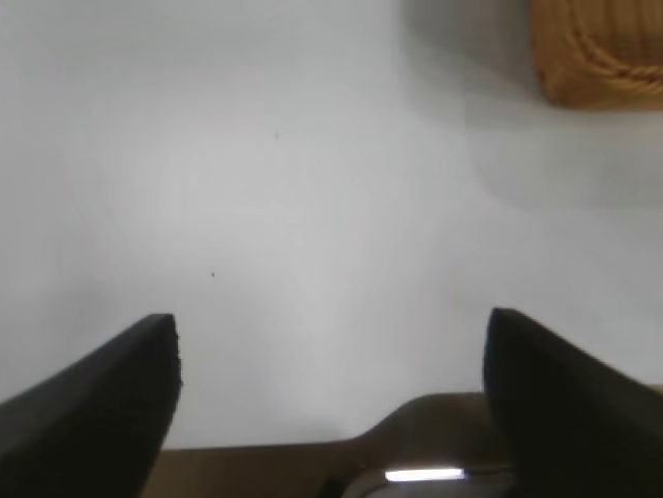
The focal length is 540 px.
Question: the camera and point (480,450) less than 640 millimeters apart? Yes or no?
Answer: yes

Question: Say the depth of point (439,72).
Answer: 365 millimeters

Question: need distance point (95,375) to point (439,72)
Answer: 328 millimeters

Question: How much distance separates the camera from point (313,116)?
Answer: 352 millimeters

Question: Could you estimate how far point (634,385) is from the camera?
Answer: 86 millimeters

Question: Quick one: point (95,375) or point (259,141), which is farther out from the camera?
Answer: point (259,141)

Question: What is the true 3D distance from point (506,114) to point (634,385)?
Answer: 305 millimeters

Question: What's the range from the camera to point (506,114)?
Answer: 361 millimeters

